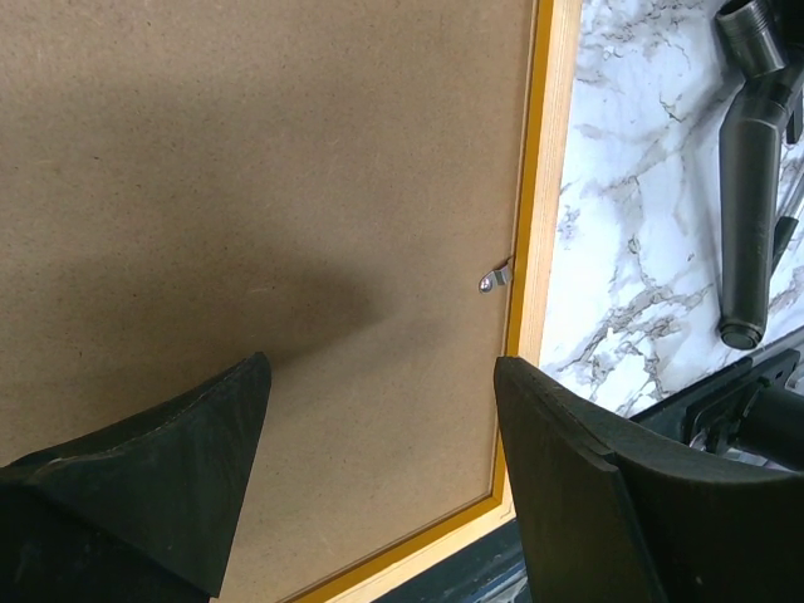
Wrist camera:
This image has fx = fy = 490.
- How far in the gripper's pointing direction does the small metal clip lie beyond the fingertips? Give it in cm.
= 5.6
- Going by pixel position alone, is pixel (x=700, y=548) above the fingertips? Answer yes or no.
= no
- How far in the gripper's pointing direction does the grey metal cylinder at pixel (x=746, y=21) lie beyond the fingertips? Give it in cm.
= 17.7
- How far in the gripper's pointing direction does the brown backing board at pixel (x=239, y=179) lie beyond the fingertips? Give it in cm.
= 3.0
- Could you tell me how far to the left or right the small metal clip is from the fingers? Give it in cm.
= right by 4.5
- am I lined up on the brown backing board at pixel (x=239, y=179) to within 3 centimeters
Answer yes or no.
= no
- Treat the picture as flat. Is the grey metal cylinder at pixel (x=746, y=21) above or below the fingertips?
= above
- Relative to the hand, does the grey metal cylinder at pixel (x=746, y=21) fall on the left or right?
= right
